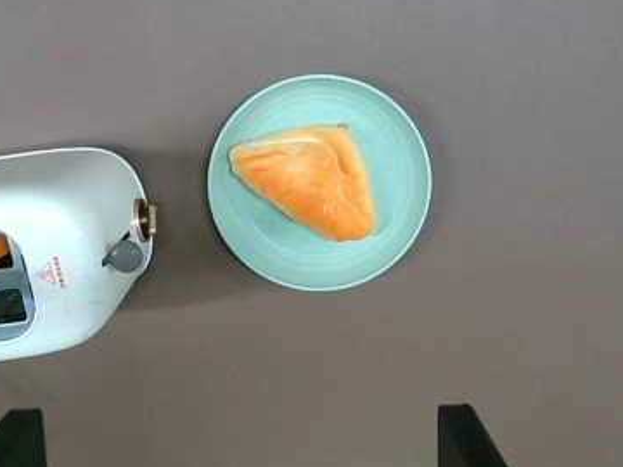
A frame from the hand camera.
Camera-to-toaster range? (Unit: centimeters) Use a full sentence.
In this image, the depth of the toaster is roughly 46.8 centimeters.
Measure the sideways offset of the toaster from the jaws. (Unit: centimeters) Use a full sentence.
I need to move sideways to line up with the toaster, and the move is 15.5 centimeters to the left.
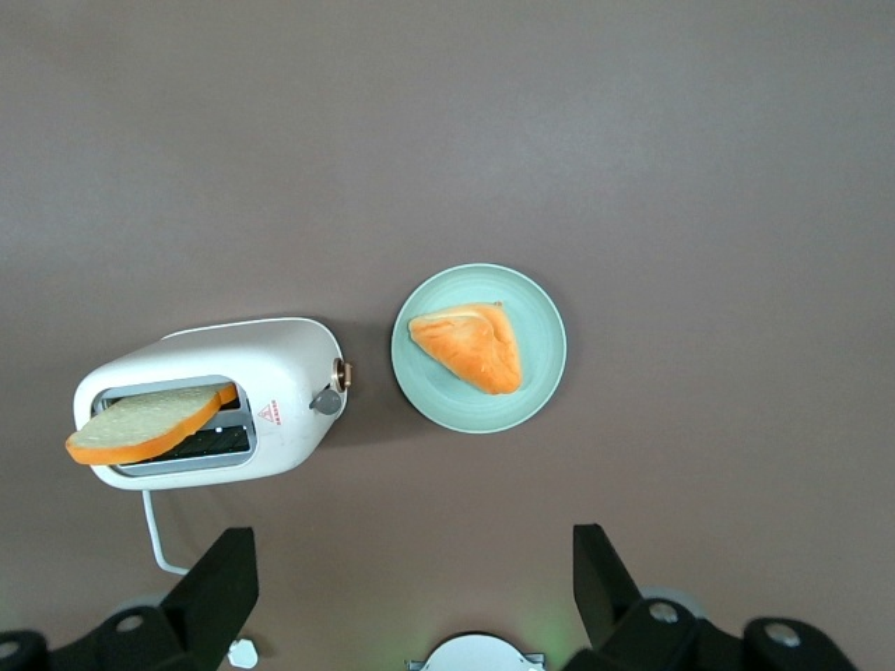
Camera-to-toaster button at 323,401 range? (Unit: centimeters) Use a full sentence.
In this image, the depth of the toaster button at 323,401 is roughly 50.4 centimeters.
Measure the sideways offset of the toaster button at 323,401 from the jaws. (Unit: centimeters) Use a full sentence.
I need to move sideways to line up with the toaster button at 323,401, and the move is 11.3 centimeters to the left.
